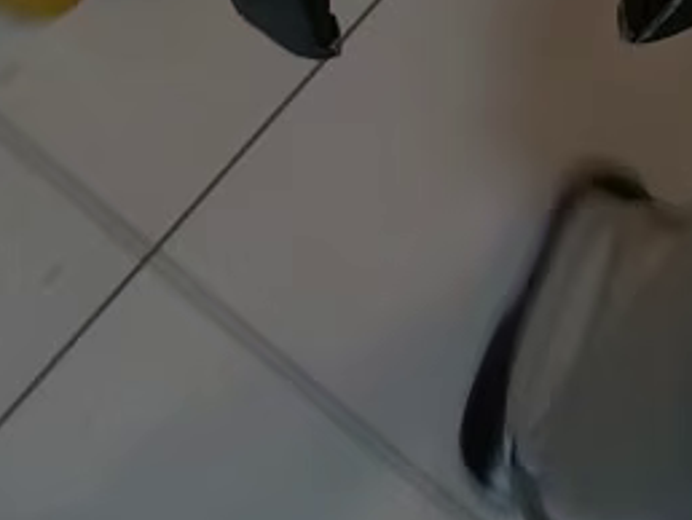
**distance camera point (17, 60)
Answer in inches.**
Roughly 23.7 in.

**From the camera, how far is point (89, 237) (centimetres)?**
About 59.6 cm from the camera.

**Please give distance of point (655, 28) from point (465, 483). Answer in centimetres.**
I'd say 51.4 cm.

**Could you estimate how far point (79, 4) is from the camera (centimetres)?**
I'd estimate 60.8 cm.

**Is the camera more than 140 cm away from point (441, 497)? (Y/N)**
N

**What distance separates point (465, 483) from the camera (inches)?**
Looks like 23.6 in.

